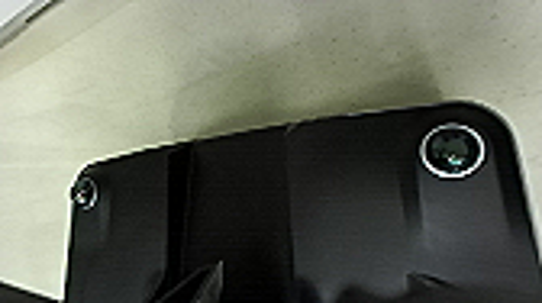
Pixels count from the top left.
**Question:** am i right that the pale speckled floor at x=243, y=66 is further from camera than the surface at x=324, y=140
True or false?
**Answer:** True

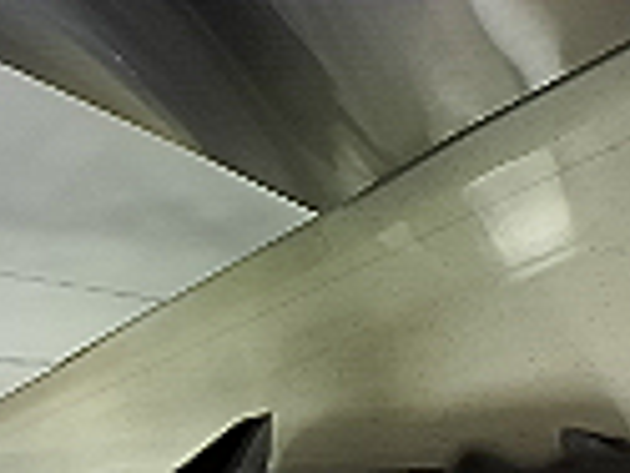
**Question:** am i right that the surface at x=612, y=279 is further from camera than the surface at x=496, y=128
True or false?
**Answer:** False

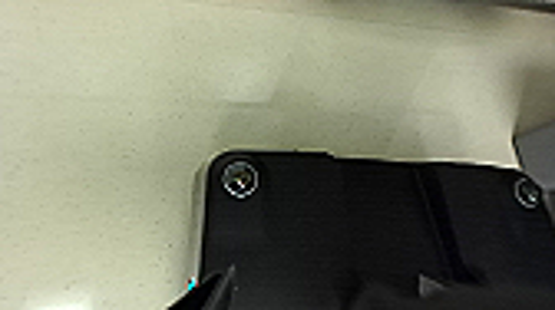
**Question:** am i right that the pale speckled floor at x=123, y=123 is further from camera than the surface at x=262, y=202
True or false?
**Answer:** True

